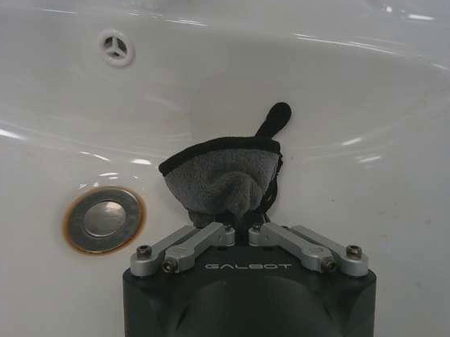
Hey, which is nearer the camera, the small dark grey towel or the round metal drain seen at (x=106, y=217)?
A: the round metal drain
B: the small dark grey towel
B

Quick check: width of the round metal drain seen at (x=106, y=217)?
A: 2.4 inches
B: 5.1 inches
A

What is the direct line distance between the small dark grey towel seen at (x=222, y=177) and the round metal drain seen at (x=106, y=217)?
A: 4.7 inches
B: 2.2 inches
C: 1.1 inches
A

